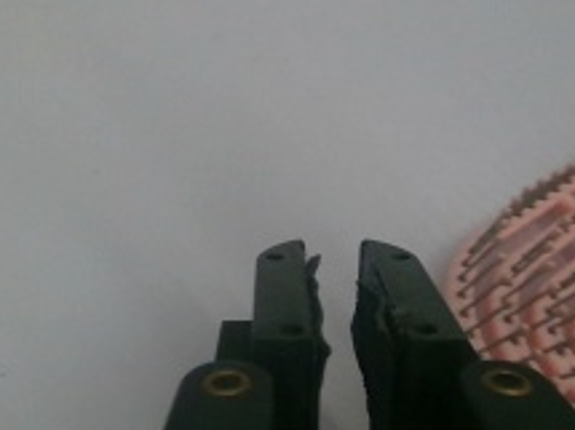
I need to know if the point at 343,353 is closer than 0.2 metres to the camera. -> Yes.
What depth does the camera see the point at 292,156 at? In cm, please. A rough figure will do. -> Approx. 15 centimetres.
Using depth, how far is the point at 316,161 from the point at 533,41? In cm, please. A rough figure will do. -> Approx. 9 centimetres.
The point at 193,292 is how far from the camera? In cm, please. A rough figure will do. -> Approx. 13 centimetres.
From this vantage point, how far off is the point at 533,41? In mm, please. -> Approx. 184 millimetres.
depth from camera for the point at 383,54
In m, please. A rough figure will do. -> Approx. 0.17 metres.
